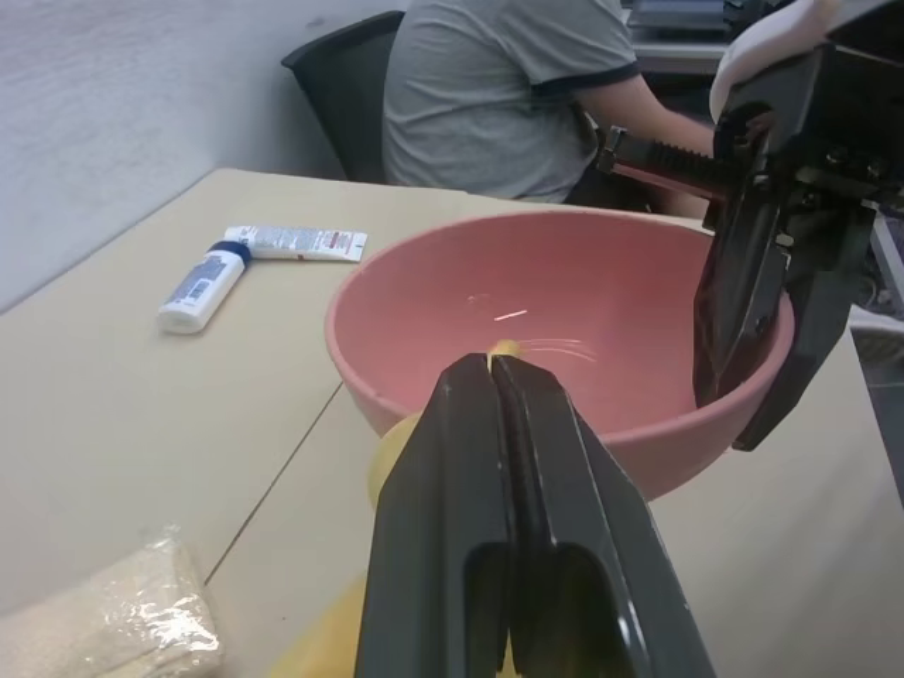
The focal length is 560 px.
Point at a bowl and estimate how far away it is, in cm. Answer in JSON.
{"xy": [591, 288], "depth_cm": 23.2}
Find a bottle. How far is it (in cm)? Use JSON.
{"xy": [187, 311], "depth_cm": 47.4}
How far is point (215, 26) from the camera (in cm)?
75.5
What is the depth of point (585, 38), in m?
0.781
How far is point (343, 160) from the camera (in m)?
0.902
